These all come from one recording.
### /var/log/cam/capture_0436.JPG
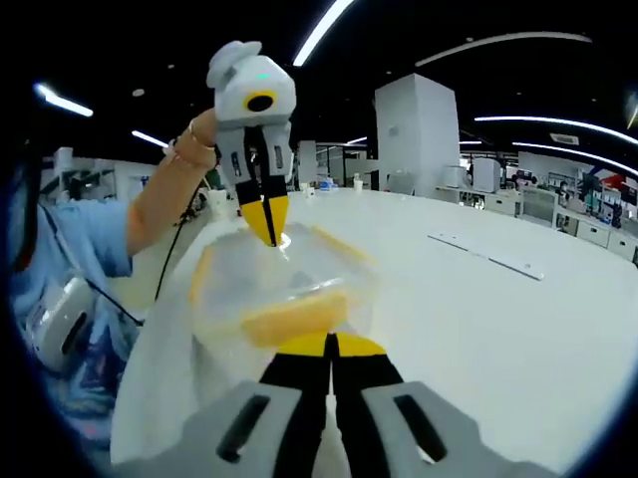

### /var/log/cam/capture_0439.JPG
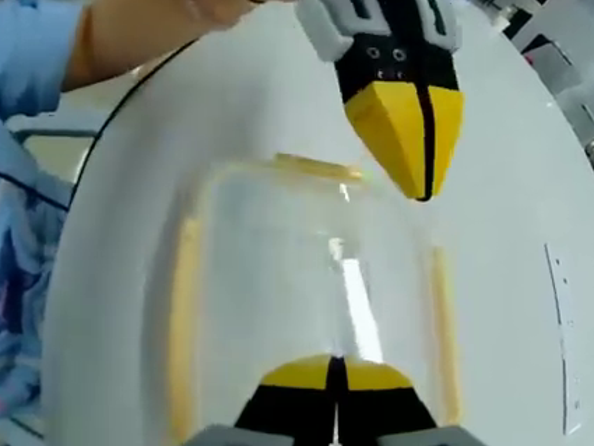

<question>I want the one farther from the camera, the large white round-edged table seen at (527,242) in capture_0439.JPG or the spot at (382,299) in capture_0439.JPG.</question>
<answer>large white round-edged table seen at (527,242) in capture_0439.JPG</answer>
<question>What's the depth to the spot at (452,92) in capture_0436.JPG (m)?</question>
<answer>2.57</answer>
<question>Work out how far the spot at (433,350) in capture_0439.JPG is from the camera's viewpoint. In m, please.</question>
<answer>0.22</answer>
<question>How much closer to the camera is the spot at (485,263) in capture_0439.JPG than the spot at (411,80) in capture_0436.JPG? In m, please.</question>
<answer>2.02</answer>
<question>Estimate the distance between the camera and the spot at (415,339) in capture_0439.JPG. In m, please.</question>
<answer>0.22</answer>
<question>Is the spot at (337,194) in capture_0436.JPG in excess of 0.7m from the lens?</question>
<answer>Yes</answer>
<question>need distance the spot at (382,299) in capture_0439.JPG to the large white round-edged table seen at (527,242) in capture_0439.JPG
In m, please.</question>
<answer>0.26</answer>
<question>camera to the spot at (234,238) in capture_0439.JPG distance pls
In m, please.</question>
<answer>0.22</answer>
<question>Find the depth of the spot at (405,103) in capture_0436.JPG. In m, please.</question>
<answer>2.59</answer>
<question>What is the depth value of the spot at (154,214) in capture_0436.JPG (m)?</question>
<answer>0.24</answer>
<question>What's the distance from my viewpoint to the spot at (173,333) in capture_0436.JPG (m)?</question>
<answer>0.17</answer>
